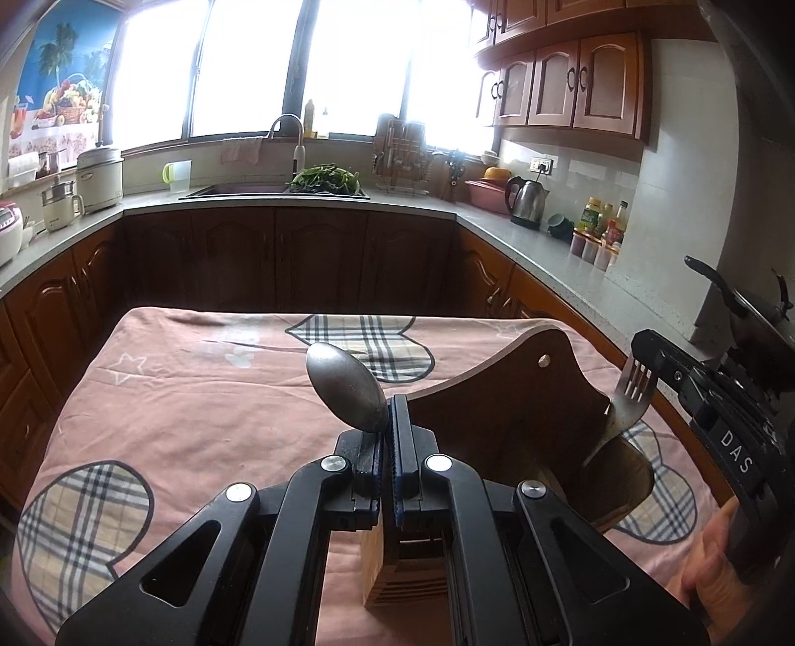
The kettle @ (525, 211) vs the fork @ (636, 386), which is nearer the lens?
the fork
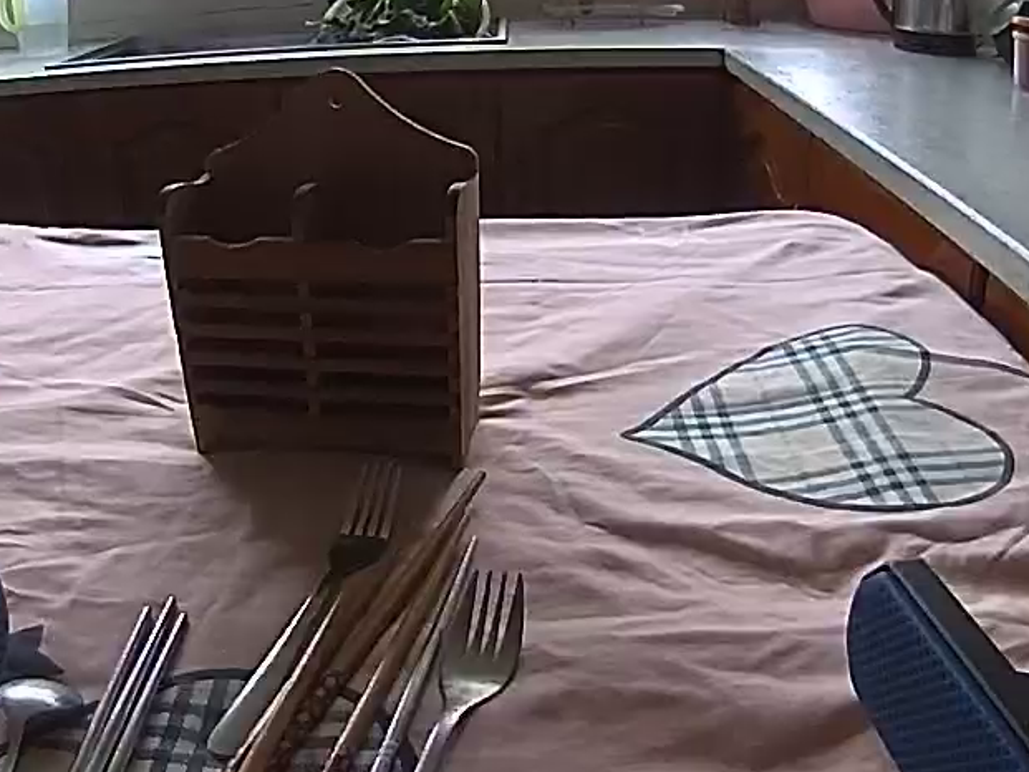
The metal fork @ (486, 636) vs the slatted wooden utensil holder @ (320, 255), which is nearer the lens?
the metal fork
